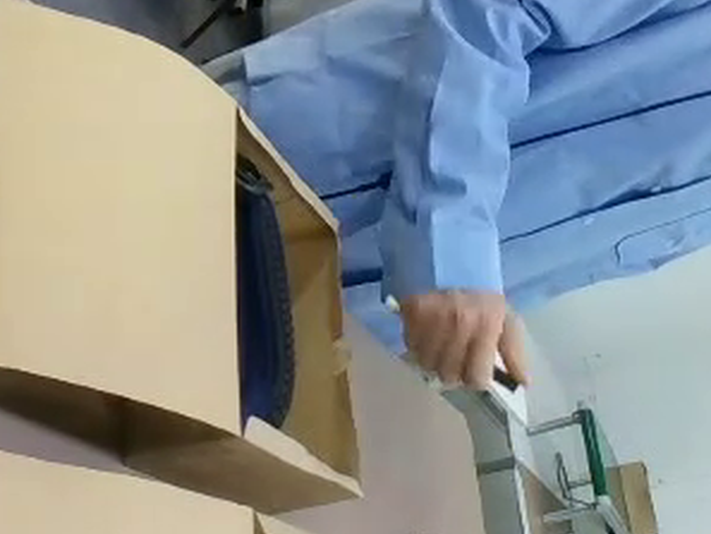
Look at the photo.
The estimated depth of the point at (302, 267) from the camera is 72.7cm.
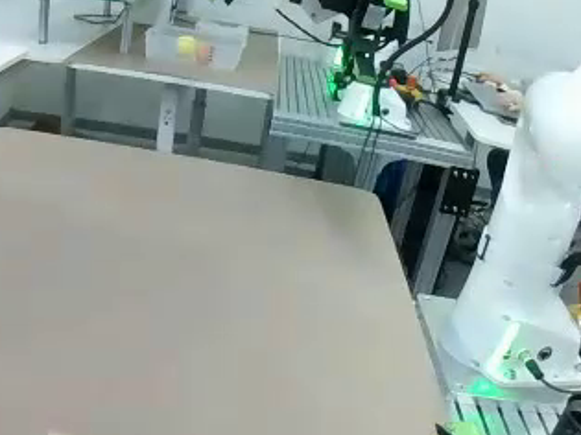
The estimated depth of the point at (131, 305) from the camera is 52.8cm.
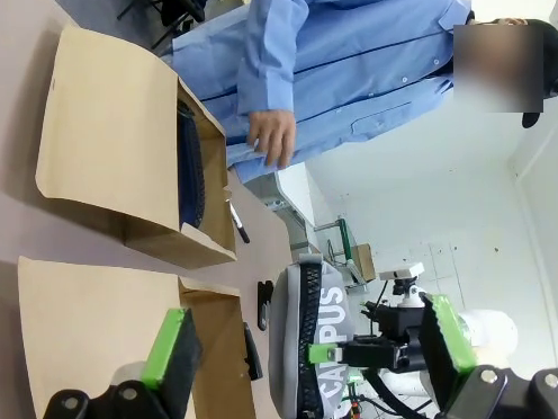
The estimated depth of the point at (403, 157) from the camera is 386.5cm.
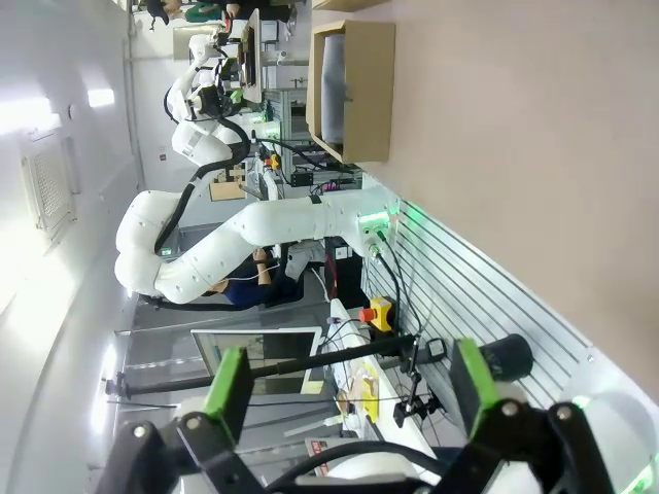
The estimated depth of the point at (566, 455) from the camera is 7.3cm.
